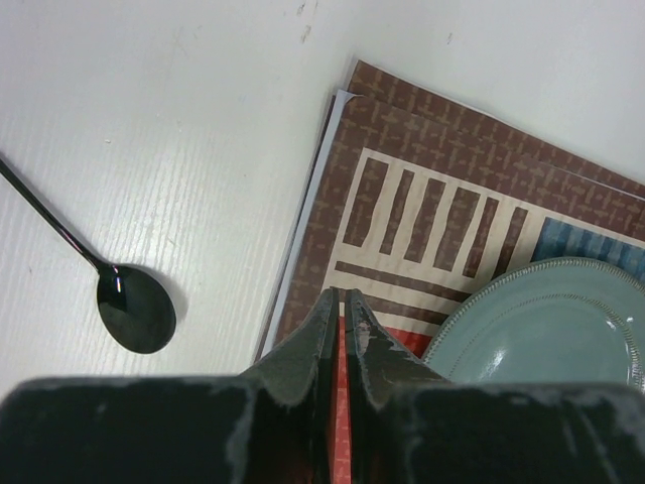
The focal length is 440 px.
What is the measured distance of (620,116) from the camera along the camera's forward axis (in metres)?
0.293

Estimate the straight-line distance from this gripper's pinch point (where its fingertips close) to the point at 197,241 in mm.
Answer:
141

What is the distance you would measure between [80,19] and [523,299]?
31.1 centimetres

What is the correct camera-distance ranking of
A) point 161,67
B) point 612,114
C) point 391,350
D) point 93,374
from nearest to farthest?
point 391,350
point 161,67
point 93,374
point 612,114

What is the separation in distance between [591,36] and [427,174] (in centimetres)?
14.7

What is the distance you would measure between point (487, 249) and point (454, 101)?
10.1 cm

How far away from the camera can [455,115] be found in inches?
10.67

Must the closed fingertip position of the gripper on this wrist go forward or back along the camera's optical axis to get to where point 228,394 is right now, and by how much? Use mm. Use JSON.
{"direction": "back", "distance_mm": 116}

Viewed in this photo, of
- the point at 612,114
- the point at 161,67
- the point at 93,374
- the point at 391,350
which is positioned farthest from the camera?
the point at 612,114

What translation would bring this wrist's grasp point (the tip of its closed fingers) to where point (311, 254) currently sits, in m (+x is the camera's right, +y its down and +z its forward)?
(-0.013, -0.011, 0.125)

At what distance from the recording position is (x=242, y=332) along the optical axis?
0.277 m

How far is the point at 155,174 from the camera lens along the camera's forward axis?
253 mm

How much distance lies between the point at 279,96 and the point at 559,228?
211 millimetres

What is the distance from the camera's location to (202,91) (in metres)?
0.249

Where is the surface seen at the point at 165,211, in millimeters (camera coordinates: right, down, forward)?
(-90, -18, 258)

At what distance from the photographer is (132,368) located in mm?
271

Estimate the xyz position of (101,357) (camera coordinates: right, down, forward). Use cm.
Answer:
(-13.2, 6.9, 26.6)

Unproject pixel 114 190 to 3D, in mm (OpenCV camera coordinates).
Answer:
(-117, -29, 251)

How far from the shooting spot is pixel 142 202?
25.5 cm

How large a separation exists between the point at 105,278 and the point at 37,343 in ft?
0.187

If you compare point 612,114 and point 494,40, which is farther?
point 612,114

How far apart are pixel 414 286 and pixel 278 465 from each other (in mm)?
254

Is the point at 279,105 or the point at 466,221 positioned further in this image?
the point at 466,221

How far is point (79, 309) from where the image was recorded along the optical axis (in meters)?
0.259

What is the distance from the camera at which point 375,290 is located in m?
0.284

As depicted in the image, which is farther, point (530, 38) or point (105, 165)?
point (530, 38)

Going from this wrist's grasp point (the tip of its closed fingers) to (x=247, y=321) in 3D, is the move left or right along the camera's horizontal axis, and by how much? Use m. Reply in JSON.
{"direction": "left", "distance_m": 0.053}
